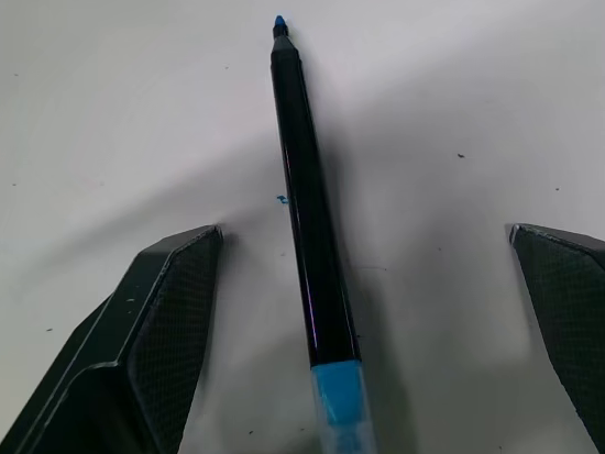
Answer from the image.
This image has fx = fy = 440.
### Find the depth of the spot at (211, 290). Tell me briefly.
Maybe 10.4 centimetres.

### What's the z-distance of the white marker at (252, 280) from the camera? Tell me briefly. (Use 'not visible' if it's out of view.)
not visible

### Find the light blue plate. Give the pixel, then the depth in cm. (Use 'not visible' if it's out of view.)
not visible

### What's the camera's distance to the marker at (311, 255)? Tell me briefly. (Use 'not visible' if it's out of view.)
It's about 10.3 centimetres away.

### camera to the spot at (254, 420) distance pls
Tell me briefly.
I'd estimate 9.7 centimetres.

